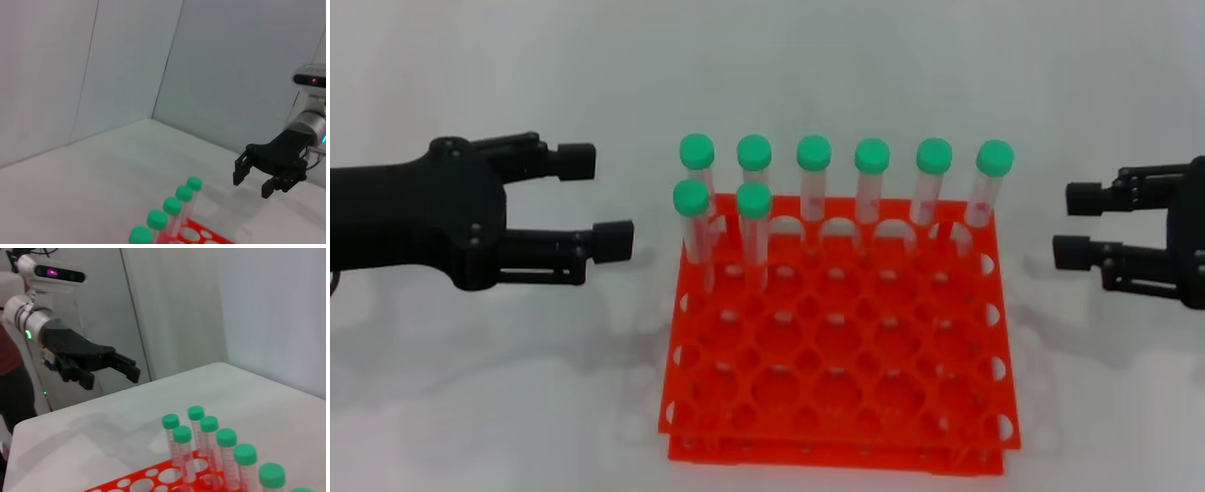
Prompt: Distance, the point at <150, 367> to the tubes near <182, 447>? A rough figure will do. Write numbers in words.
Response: one hundred seventy-one centimetres

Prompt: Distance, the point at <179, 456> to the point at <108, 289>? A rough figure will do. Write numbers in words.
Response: one hundred sixty-two centimetres

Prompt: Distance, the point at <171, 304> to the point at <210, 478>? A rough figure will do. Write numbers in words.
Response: one hundred twenty-two centimetres

